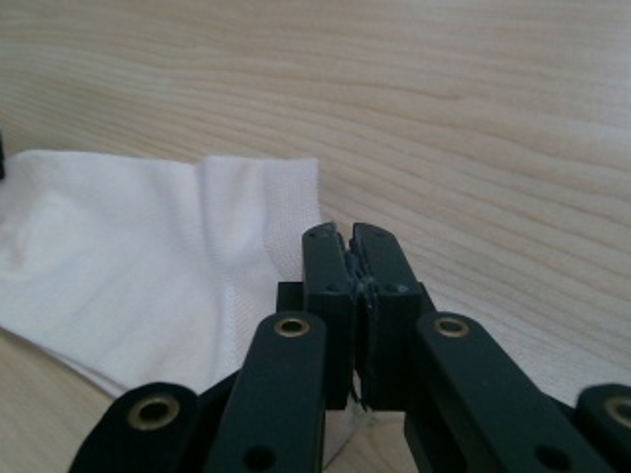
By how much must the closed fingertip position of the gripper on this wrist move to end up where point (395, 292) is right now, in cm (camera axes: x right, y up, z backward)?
(0.7, -0.4, 3.5)

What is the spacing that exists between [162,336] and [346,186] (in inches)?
3.36

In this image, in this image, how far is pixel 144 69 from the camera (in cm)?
24.9

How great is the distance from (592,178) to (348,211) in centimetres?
8.3

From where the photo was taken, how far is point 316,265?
8.6cm

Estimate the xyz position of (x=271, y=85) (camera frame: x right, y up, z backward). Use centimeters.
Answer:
(-2.2, 7.5, -21.2)

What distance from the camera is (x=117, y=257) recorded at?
0.546ft

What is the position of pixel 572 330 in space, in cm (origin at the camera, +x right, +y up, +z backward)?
(7.2, -2.6, -12.0)

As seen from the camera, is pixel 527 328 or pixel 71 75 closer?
pixel 527 328

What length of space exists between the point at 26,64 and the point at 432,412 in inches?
13.57

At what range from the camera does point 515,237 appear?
0.139 m

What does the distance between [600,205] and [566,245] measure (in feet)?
0.061

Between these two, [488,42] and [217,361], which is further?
[488,42]

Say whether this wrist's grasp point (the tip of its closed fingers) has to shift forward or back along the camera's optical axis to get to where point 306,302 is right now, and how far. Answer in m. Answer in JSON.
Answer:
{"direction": "back", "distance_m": 0.036}

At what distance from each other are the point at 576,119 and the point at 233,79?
0.158 metres

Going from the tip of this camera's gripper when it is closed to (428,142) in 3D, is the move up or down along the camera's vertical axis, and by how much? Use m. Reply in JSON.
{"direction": "up", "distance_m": 0.043}

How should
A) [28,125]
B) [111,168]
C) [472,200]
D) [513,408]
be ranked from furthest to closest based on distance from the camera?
[28,125] → [111,168] → [472,200] → [513,408]

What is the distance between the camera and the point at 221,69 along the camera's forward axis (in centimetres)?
23.0

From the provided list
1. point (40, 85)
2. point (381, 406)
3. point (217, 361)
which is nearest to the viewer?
point (381, 406)

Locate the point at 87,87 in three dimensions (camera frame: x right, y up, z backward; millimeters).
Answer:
(-137, 90, -255)

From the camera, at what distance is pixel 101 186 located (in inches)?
7.06

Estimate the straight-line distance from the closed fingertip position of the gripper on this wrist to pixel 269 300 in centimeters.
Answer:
2.9

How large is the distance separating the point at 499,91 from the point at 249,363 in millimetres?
160

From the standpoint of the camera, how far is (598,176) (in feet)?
0.470

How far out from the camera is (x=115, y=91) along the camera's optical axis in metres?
0.244

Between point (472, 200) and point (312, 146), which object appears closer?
point (472, 200)

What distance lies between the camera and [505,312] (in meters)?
0.127
